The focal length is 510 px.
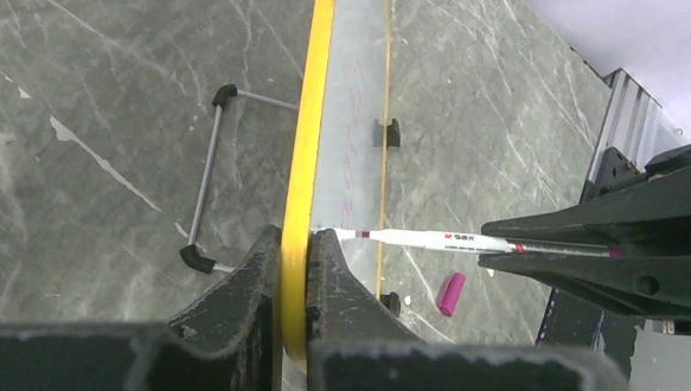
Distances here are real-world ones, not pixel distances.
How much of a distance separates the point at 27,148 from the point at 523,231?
1.015 feet

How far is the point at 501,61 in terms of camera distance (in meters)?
0.646

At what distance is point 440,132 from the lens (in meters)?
0.537

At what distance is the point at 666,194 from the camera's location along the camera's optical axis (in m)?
0.213

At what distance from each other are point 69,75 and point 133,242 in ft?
0.438

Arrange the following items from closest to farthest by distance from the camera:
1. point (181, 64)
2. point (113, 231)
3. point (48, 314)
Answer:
point (48, 314) → point (113, 231) → point (181, 64)

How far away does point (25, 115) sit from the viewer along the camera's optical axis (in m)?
0.333

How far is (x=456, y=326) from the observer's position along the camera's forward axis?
17.84 inches

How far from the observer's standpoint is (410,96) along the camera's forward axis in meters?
0.535

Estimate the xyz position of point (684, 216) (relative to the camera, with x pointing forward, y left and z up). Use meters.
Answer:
(0.206, -0.133, -0.008)

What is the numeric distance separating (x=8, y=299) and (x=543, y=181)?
525 mm

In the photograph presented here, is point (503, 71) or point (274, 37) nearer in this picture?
point (274, 37)

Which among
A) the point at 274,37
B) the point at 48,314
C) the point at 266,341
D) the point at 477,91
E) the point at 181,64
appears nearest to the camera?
the point at 266,341

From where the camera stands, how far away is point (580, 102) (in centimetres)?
70.3

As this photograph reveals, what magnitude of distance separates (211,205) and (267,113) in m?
0.102

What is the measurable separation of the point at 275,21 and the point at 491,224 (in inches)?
12.20

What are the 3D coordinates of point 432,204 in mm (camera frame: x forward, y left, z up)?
(492, -82, -8)

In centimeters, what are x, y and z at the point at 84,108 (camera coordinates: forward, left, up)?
(35.4, 18.7, 6.2)

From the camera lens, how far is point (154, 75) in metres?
0.392

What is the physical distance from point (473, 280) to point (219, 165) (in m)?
0.255

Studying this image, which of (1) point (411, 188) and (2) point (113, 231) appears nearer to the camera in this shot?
(2) point (113, 231)

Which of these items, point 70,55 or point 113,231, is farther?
point 70,55

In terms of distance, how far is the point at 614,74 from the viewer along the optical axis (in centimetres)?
80.4
